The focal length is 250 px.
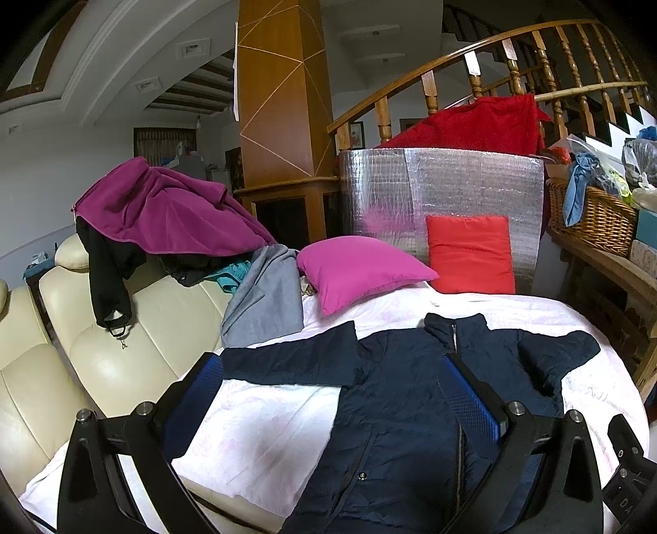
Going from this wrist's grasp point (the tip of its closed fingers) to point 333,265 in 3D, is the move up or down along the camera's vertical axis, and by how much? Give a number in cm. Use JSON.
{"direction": "up", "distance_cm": 9.0}

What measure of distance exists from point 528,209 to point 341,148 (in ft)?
3.25

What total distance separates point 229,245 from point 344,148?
2.643 ft

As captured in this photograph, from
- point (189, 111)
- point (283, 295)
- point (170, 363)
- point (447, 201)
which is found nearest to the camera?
point (170, 363)

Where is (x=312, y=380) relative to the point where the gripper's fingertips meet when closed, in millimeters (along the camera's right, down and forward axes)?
(-35, 168, 373)

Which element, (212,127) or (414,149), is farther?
(212,127)

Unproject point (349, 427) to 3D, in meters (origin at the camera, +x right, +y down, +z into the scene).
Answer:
(0.036, 0.260, 0.405)

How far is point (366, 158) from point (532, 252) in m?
0.95

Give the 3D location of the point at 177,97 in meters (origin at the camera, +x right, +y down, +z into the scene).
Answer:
(-2.405, -2.944, 2.637)

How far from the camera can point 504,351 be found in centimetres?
50.3

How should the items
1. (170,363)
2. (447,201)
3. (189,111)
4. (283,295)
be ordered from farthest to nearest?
(189,111), (447,201), (283,295), (170,363)

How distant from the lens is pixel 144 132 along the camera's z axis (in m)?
2.67

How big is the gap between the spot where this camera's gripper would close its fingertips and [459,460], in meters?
0.37

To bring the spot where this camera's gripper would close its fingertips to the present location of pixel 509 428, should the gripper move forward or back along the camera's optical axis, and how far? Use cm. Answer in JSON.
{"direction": "back", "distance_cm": 7.3}

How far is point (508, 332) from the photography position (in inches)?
21.53

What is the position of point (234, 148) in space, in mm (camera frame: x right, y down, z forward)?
(-1620, -2300, 3663)

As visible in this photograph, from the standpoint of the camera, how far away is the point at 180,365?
567 millimetres

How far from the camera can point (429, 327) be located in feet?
2.10

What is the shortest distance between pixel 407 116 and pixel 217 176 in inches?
131.07

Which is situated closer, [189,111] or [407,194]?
[407,194]

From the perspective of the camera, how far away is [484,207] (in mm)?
995

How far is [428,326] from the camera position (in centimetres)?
64.4

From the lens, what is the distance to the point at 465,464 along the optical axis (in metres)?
0.29

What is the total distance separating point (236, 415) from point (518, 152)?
1.45 m

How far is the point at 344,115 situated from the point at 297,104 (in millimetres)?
290

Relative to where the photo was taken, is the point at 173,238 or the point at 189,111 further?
the point at 189,111

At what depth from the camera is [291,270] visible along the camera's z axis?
35.09 inches
